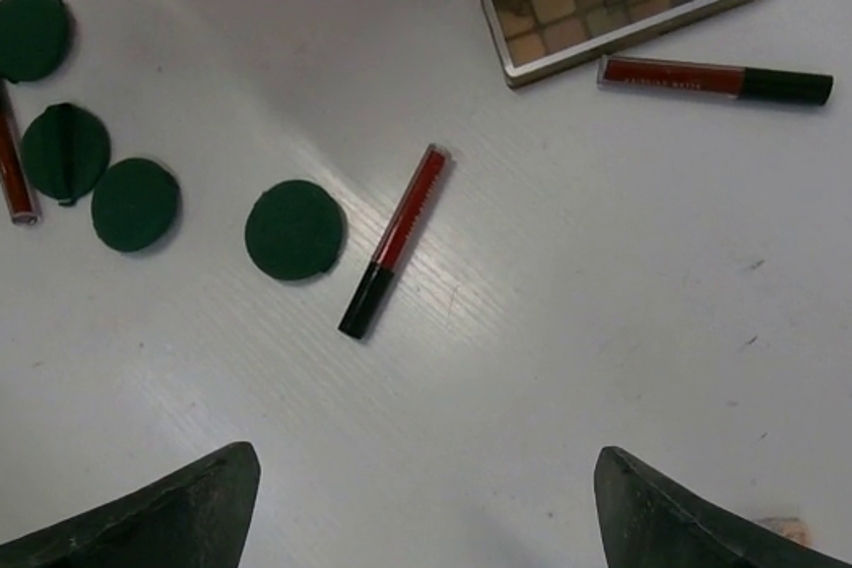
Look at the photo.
fingertip plane to the brown rectangular palette at x=547, y=33 = 24.9 cm.
the brown rectangular palette at x=547, y=33 lateral offset = Right by 5.3 cm.
